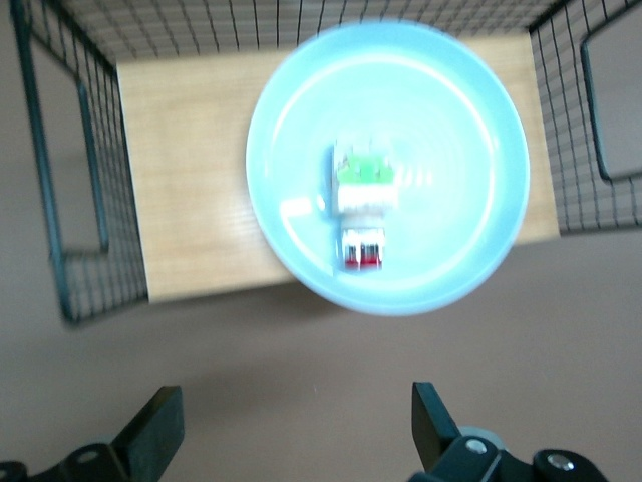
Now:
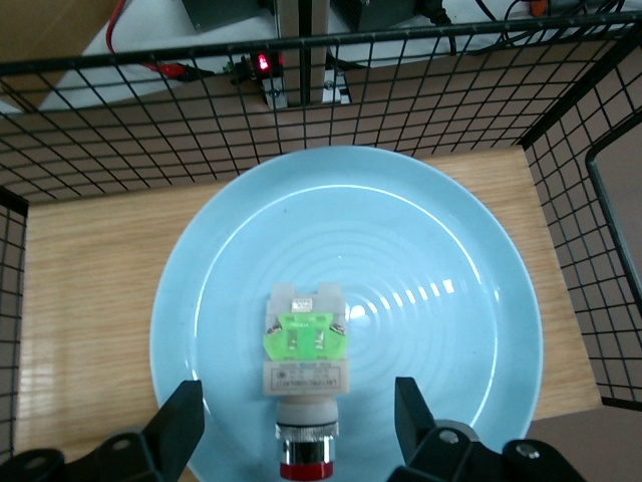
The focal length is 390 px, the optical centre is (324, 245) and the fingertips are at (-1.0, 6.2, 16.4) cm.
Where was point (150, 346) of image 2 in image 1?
[249, 177]
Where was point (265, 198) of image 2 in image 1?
[325, 65]
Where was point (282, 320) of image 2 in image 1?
[349, 156]
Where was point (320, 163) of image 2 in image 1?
[371, 37]
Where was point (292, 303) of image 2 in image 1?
[353, 147]
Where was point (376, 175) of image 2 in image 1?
[414, 52]
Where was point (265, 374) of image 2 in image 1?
[338, 194]
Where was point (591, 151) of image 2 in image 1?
[587, 39]
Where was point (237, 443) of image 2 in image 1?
[312, 251]
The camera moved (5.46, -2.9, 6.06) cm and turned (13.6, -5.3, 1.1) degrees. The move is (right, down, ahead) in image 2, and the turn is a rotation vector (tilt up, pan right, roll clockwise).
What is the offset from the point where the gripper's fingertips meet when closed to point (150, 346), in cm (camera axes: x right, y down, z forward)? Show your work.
Match in image 1: (249, 177)
Lens distortion: small
With the camera's turn undone = (249, 177) rotated by (-13.6, 5.3, -1.1) degrees = (286, 272)
Disparity in x = 286 - 150 = 136 px
Pixels from centre = 286 - 324 = -38 px
Depth = (focal length * move right - pixels from centre * move ahead) / disparity = (390 * 5.46 - (-38) * 6.06) / 136 = (2129.4 - (-230.28)) / 136 = 2359.68 / 136 = 17.4 cm
Right of the camera = (x - centre x) * depth / focal length = (150 - 324) * 17.4 / 390 = -7.8 cm
Down from the camera = (y - centre y) * depth / focal length = (346 - 245) * 17.4 / 390 = 4.5 cm
Offset = (right, down, depth) - fingertips = (-7.8, 4.5, 17.4) - (-1.0, 6.2, 16.4) = (-6.8, -1.7, 1.0) cm
Between the fingers? no
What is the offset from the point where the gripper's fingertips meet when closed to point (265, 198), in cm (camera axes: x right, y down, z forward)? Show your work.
Match in image 1: (325, 65)
Lens distortion: small
With the camera's turn undone = (325, 65) rotated by (-13.6, 5.3, -1.1) degrees = (358, 167)
Disparity in x = 358 - 265 = 93 px
Pixels from centre = 358 - 324 = 34 px
Depth = (focal length * move right - pixels from centre * move ahead) / disparity = (390 * 5.46 - 34 * 6.06) / 93 = (2129.4 - 206.04) / 93 = 1923.36 / 93 = 20.7 cm
Right of the camera = (x - centre x) * depth / focal length = (265 - 324) * 20.7 / 390 = -3.1 cm
Down from the camera = (y - centre y) * depth / focal length = (198 - 245) * 20.7 / 390 = -2.5 cm
Offset = (right, down, depth) - fingertips = (-3.1, -2.5, 20.7) - (-1.0, 6.2, 16.4) = (-2.1, -8.7, 4.3) cm
Between the fingers? no
